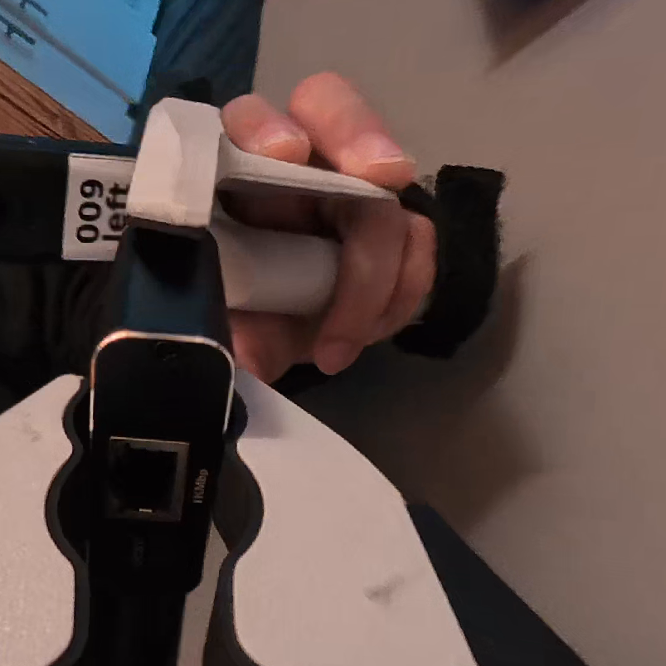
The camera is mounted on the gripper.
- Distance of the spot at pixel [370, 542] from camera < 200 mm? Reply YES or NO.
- YES
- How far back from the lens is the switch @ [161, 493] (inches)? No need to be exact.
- about 4 in
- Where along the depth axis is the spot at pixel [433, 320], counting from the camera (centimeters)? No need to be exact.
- about 25 cm
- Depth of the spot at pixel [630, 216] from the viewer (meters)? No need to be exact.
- about 0.26 m
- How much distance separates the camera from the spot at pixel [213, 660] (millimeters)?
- about 73 mm
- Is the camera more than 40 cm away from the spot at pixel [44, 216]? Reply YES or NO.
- NO
